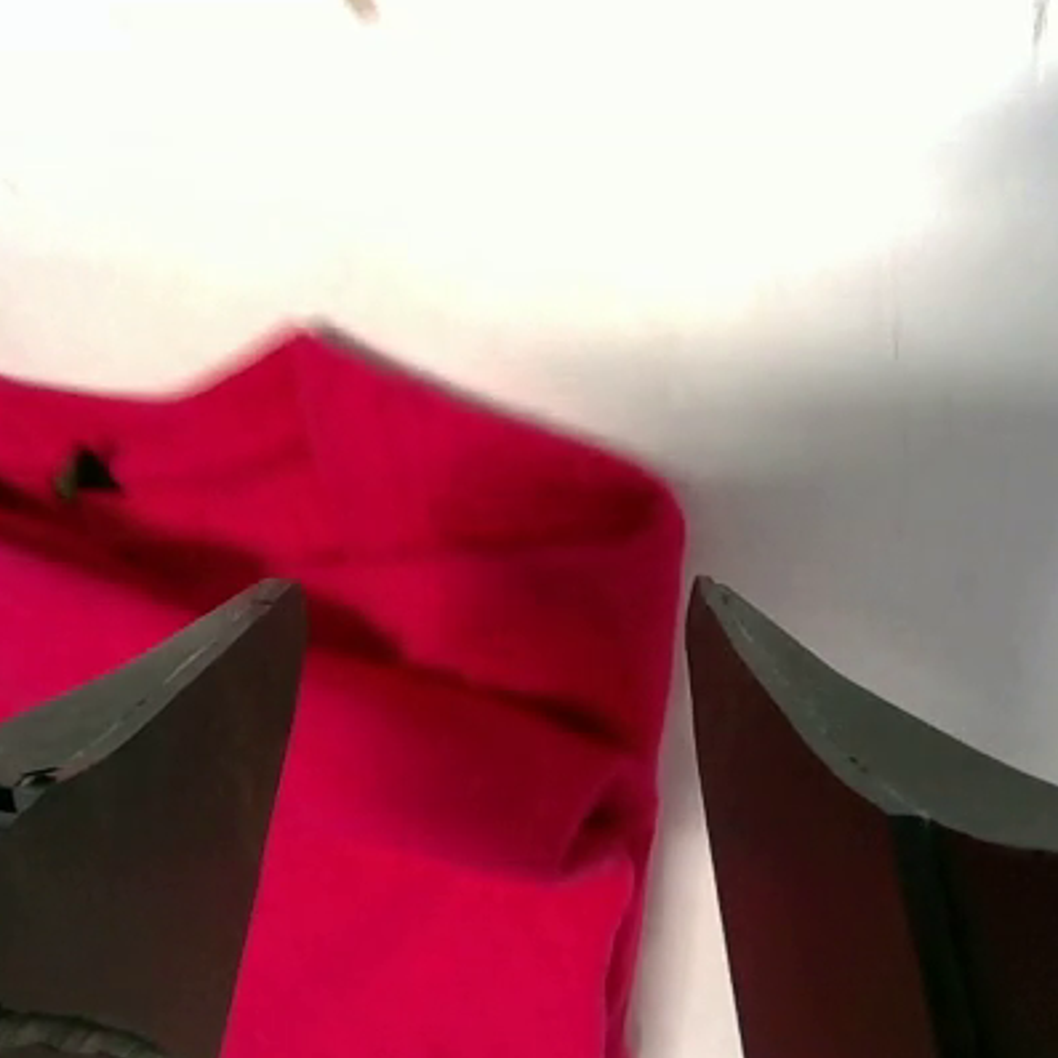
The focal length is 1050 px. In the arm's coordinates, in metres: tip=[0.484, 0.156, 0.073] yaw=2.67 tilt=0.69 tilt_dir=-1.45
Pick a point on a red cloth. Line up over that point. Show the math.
Red cloth: at (449, 902)
Where the gripper would land: (616, 505)
Error right in the picture ≈ -0.029 m
Error up in the picture ≈ -0.089 m
Picture right, in the arm's axes = (cos(yaw), sin(yaw)) = (cos(2.67), sin(2.67)) = (-0.891, 0.454)
Picture up, in the arm's axes = (-sin(yaw), cos(yaw)) = (-0.454, -0.891)
Move = error right × picture right + error up × picture up = -0.029 × (-0.891, 0.454) + (-0.089) × (-0.454, -0.891) = (0.066, 0.066) m
New position = tip + move = (0.484, 0.156) + (0.066, 0.066) = (0.550, 0.222) m
Distance to move = √(0.066² + 0.066²) = 0.093 m
Lined up before the move (within 0.02 m)? 0.093 ≥ 0.02, so no
